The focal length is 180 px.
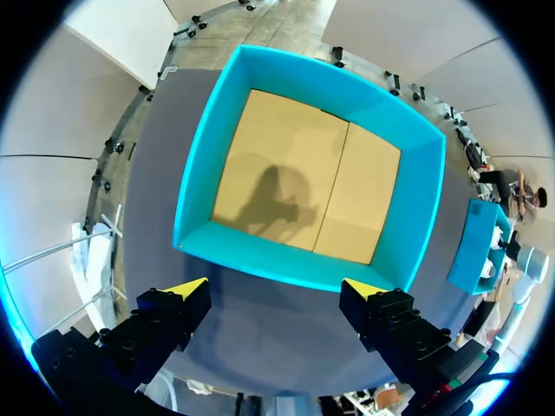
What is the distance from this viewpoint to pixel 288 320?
0.39 metres

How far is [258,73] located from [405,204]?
36.4 cm

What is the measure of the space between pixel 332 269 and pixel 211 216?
0.802ft

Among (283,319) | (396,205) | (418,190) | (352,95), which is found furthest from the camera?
(283,319)

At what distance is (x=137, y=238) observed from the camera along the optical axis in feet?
1.14

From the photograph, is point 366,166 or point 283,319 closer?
point 366,166

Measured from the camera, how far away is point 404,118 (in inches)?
8.53

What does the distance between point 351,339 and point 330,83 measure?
0.61 meters

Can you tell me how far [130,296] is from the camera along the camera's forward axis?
37.0 cm

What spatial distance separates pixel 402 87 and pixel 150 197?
187.6 centimetres

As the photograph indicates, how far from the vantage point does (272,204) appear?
13.58 inches

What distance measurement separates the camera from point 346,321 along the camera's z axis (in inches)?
15.59

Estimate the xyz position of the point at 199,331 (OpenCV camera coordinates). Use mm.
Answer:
(-207, 322, 387)

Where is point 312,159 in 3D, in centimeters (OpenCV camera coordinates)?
(7.0, -10.0, 33.5)

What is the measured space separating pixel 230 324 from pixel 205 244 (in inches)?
10.95

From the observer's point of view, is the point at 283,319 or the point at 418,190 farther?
the point at 283,319

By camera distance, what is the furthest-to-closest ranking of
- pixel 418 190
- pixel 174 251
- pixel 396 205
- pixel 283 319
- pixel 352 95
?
pixel 283 319, pixel 174 251, pixel 396 205, pixel 418 190, pixel 352 95

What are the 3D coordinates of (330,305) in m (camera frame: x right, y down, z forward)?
(0.131, 0.223, 0.385)

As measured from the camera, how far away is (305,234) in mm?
355

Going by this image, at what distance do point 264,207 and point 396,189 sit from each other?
290mm

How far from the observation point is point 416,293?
1.310ft

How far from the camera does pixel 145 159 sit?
0.32m
